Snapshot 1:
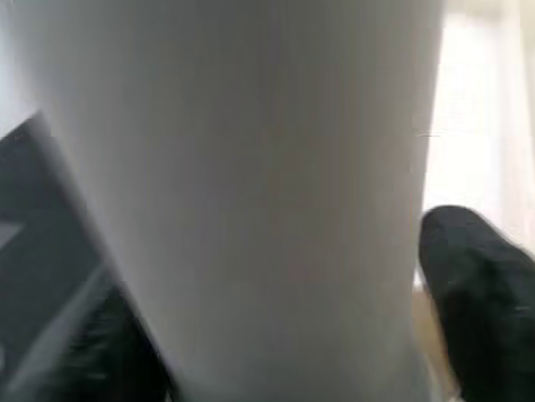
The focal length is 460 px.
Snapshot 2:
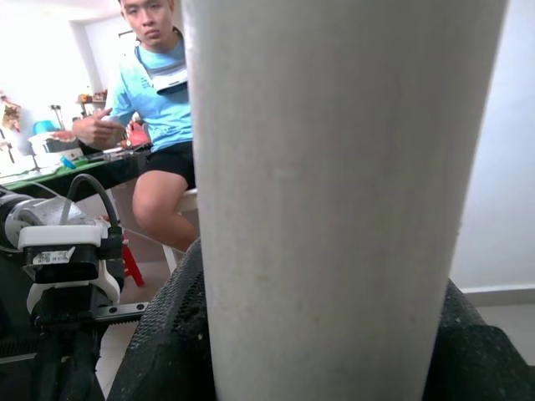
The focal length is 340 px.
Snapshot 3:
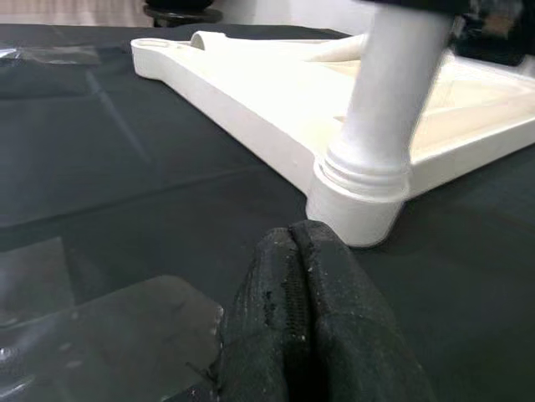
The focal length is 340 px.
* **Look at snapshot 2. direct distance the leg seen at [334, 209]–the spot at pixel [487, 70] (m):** 0.03
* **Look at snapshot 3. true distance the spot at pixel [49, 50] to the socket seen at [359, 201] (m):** 0.48
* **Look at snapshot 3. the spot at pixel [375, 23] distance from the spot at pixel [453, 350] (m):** 0.15
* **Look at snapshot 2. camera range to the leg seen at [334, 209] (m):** 0.05
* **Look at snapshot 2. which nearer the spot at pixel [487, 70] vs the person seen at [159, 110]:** spot at pixel [487, 70]
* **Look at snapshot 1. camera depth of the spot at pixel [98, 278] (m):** 0.07
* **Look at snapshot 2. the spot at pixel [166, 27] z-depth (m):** 1.04
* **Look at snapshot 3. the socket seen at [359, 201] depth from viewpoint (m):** 0.19
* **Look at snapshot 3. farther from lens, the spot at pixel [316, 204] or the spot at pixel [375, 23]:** spot at pixel [316, 204]
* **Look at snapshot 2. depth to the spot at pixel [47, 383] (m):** 0.24
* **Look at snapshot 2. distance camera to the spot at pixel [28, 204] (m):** 0.34
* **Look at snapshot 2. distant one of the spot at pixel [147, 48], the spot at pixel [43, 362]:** spot at pixel [147, 48]
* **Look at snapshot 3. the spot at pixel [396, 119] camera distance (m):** 0.16
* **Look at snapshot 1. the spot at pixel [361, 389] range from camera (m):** 0.06
